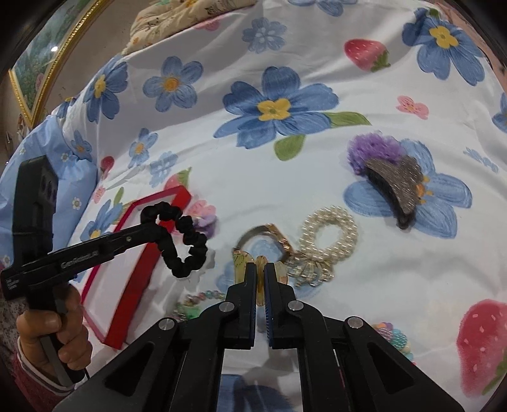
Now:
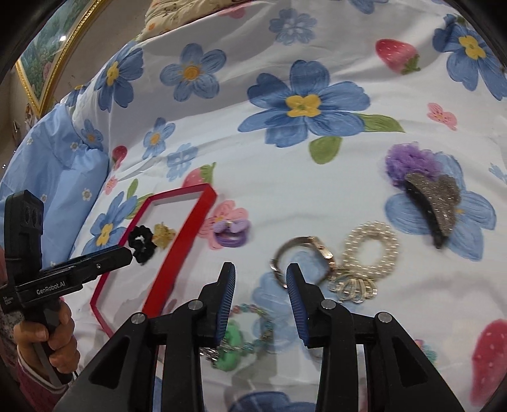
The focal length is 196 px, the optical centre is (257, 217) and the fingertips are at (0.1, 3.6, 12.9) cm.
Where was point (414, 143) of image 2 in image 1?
[377, 132]
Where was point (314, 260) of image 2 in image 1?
[273, 247]
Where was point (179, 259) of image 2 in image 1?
[155, 255]
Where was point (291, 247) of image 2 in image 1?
[252, 237]
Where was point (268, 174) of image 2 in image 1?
[236, 173]
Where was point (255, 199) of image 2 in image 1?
[223, 196]
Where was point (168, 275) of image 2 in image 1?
[144, 270]
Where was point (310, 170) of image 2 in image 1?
[274, 167]
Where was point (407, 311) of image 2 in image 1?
[368, 293]
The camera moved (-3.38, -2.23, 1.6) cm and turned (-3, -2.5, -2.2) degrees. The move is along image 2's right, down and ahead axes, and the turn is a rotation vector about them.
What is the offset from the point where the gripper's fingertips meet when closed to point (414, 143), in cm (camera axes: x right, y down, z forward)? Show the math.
In image 1: (377, 132)
Lens distortion: too large to triangulate
Estimated depth ≈ 18.7 cm
Right of the camera ≈ 21.4 cm
Down from the camera ≈ -10.0 cm
Offset = (right, down, depth) − fingertips = (21.4, -10.0, 18.7) − (0.1, 3.6, 12.9) = (21.3, -13.6, 5.8) cm
If I closed now, would that point be between the fingertips? no
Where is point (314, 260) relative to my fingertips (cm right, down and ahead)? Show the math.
In image 1: (273, 247)
Lens distortion: too large to triangulate
Estimated depth ≈ 18.9 cm
Right of the camera ≈ 5.7 cm
Down from the camera ≈ 4.4 cm
Offset = (right, down, depth) − fingertips = (5.7, 4.4, 18.9) − (0.1, 3.6, 12.9) = (5.6, 0.8, 6.0) cm
If I closed now, would that point be between the fingertips? no
